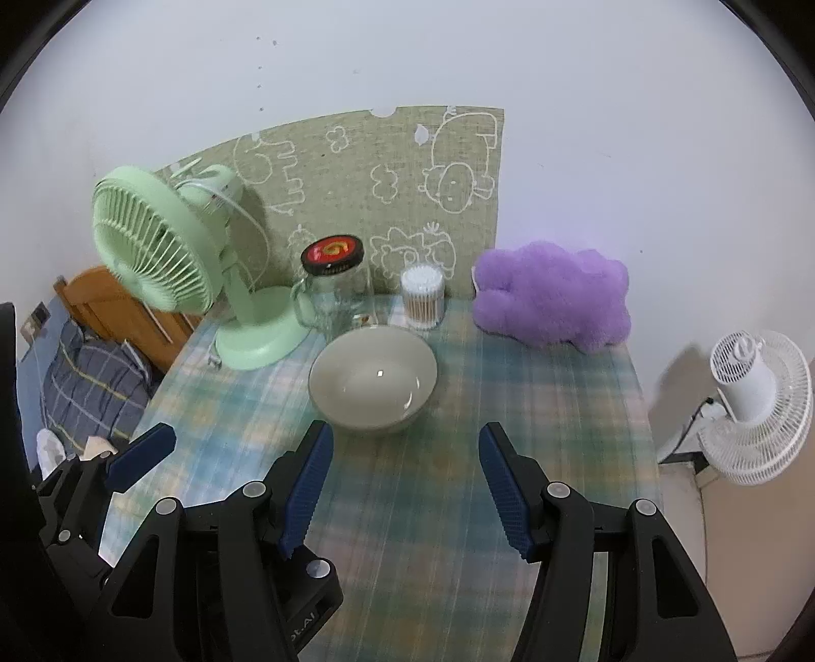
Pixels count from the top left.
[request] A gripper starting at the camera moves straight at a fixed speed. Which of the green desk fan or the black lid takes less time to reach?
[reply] the green desk fan
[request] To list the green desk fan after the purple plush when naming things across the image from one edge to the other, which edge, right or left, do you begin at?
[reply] right
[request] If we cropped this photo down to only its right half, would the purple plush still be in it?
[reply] yes
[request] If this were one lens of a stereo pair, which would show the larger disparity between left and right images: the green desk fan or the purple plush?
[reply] the green desk fan
